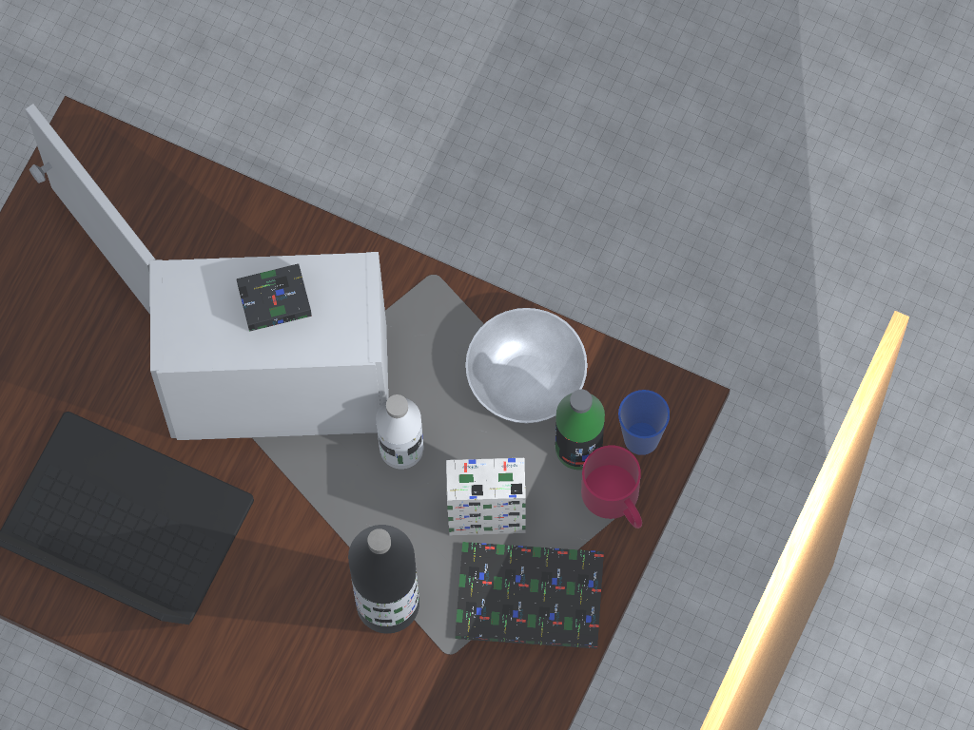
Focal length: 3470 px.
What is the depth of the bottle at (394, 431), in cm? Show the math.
Physical size ≈ 6.0 cm
Endpoints: (378, 433), (421, 429)
Size in pixels = √((421 − 378)² + (433 − 429)²) = 43 px
Distance from the camera = focal length × physical size / size in pixels = 3470 × 6.0 / 43 = 484.2 cm
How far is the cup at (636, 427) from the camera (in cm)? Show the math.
Physical size ≈ 8.5 cm
Endpoints: (627, 447), (654, 393)
Size in pixels = √((654 − 627)² + (447 − 393)²) = 60 px
Distance from the camera = focal length × physical size / size in pixels = 3470 × 8.5 / 60 = 491.6 cm
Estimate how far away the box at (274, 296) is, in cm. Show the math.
Physical size ≈ 8.5 cm
Endpoints: (242, 305), (304, 289)
Size in pixels = √((304 − 242)² + (305 − 289)²) = 64 px
Distance from the camera = focal length × physical size / size in pixels = 3470 × 8.5 / 64 = 460.9 cm
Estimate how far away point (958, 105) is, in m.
5.735
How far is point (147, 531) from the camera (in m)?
4.839
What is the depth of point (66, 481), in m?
4.864
